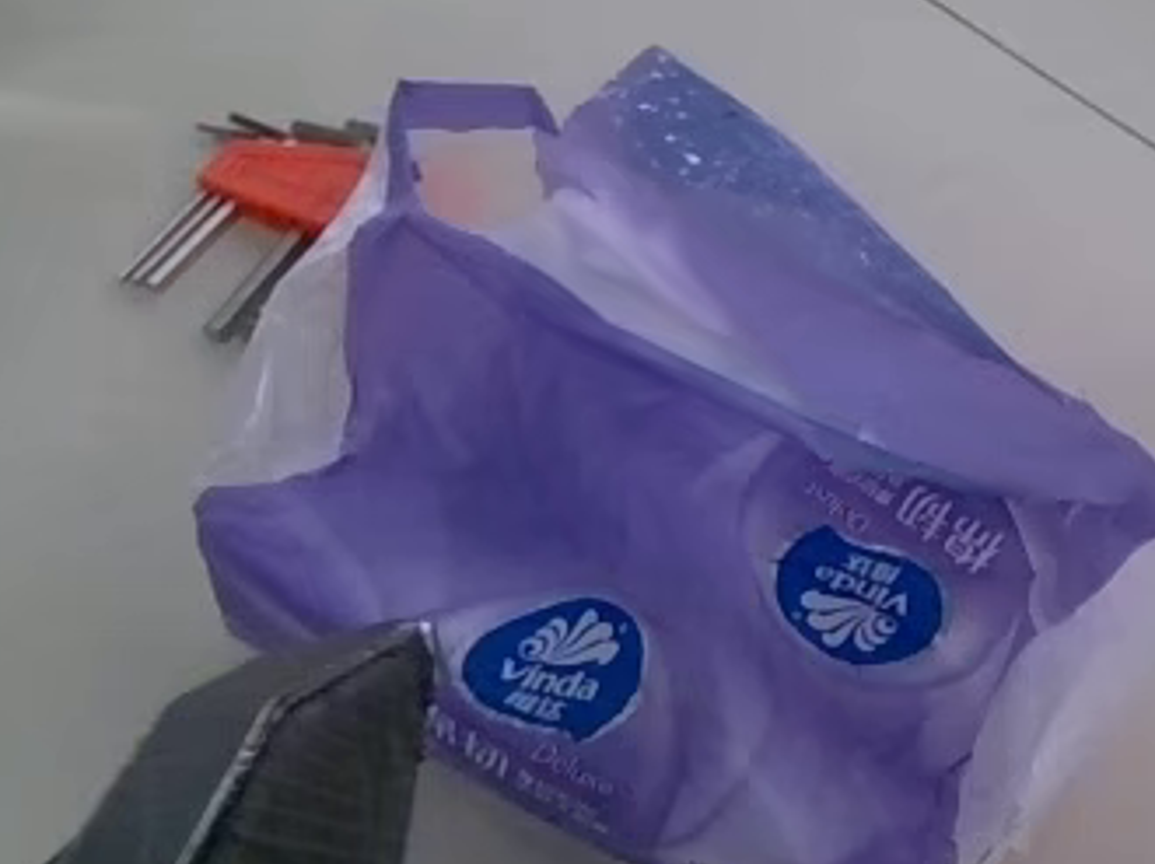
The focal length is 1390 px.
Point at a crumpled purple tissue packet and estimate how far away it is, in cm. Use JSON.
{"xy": [680, 613], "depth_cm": 18.7}
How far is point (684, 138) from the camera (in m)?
0.218
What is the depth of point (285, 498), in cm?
19.8
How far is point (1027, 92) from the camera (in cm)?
33.1
